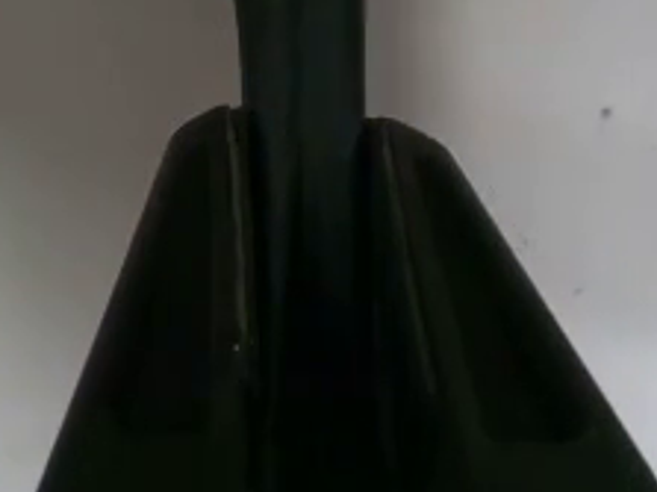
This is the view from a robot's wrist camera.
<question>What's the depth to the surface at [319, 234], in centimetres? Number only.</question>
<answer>11.1</answer>
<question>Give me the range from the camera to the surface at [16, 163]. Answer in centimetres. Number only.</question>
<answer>16.4</answer>
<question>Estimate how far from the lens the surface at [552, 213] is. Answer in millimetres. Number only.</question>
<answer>176</answer>
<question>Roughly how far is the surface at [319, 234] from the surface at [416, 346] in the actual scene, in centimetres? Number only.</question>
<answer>2.5</answer>
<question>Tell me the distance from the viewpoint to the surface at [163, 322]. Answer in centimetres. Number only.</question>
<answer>9.1</answer>
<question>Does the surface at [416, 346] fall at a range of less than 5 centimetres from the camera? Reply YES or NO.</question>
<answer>NO.</answer>
